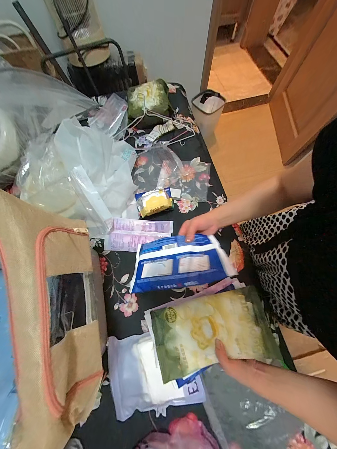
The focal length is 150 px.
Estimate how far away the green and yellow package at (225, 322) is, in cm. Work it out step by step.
Opposite edges: (153, 343), (269, 325)
Physical size ≈ 25.6 cm
Size in pixels = sqrt((269 - 153)^2 + (343 - 325)^2) = 117 px
Depth = focal length * physical size / size in pixels = 150 * 25.6 / 117 = 32.8 cm
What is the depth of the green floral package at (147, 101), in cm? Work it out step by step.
Opposite edges: (151, 81), (151, 128)
Physical size ≈ 24.2 cm
Size in pixels = 128 - 81 = 47 px
Depth = focal length * physical size / size in pixels = 150 * 24.2 / 47 = 77.2 cm
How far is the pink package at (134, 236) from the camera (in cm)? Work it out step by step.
Opposite edges: (109, 231), (171, 235)
Physical size ≈ 24.9 cm
Size in pixels = sqrt((171 - 109)^2 + (235 - 231)^2) = 62 px
Depth = focal length * physical size / size in pixels = 150 * 24.9 / 62 = 60.2 cm
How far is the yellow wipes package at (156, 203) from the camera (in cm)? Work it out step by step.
Opposite edges: (136, 206), (172, 198)
Physical size ≈ 15.0 cm
Size in pixels = sqrt((172 - 136)^2 + (206 - 198)^2) = 37 px
Depth = focal length * physical size / size in pixels = 150 * 15.0 / 37 = 60.8 cm
